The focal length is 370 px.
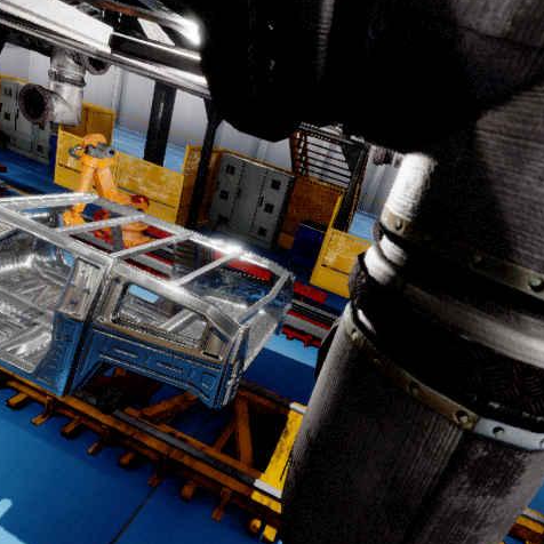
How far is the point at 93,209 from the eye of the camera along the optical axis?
9.72m

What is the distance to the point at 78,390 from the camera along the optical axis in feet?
12.6

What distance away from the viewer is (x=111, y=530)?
9.75 feet

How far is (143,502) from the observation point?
10.6 ft

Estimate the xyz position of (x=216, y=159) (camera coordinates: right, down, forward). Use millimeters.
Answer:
(-1629, -3362, 10967)

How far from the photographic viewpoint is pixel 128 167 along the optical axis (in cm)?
1001

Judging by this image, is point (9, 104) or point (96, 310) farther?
point (9, 104)

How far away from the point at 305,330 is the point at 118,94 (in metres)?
28.0

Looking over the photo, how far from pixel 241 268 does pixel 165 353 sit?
4.50 metres

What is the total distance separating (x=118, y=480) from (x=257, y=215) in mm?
8042

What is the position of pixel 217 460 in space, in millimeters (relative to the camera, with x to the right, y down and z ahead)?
(-500, 1757, 3485)

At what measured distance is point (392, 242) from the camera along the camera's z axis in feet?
2.17

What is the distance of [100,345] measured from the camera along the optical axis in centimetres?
308

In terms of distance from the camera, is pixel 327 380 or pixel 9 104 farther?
pixel 9 104

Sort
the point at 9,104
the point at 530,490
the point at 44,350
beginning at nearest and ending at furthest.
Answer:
the point at 530,490 < the point at 44,350 < the point at 9,104

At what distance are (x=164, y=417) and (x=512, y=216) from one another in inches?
165

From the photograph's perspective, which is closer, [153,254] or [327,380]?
[327,380]

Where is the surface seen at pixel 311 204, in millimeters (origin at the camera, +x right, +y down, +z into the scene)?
(1176, -2009, 10680)

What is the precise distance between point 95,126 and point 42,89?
6.15m

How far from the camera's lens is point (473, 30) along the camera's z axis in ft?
1.46

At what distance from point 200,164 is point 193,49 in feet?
22.1

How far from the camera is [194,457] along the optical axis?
3.48 meters

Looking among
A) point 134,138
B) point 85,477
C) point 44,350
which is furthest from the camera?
point 134,138
